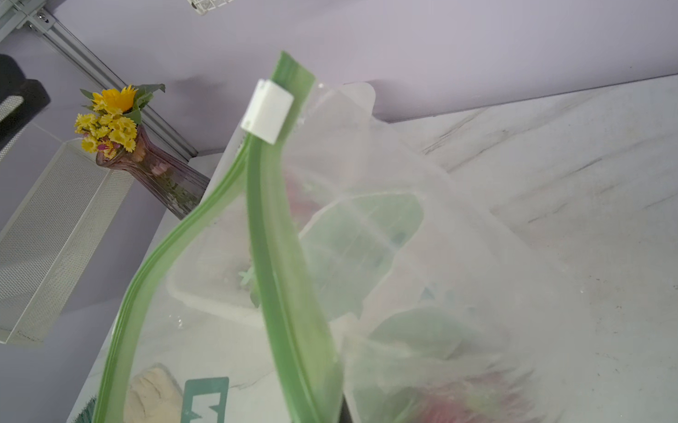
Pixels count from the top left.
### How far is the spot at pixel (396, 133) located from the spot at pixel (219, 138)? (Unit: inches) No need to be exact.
18in

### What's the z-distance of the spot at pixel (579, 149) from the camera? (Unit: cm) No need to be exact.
41cm

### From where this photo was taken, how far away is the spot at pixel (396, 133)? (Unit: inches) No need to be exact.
21in

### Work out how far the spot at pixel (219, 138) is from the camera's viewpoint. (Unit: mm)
762mm

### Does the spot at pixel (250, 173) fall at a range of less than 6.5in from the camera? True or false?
true

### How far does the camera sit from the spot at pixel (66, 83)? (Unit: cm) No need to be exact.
59cm

